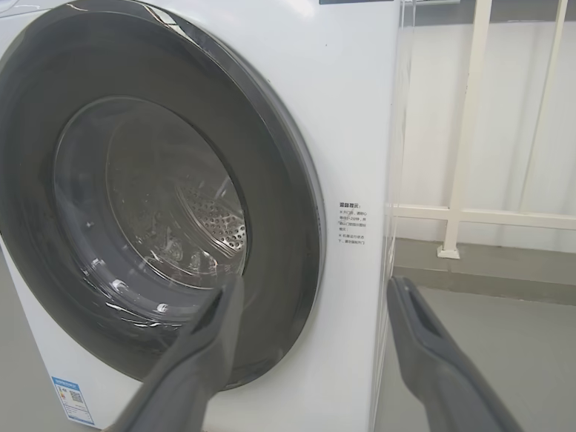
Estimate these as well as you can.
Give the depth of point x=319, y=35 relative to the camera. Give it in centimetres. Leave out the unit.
33.7
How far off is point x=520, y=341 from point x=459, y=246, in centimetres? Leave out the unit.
43.1
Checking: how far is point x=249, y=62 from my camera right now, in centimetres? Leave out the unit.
36.6
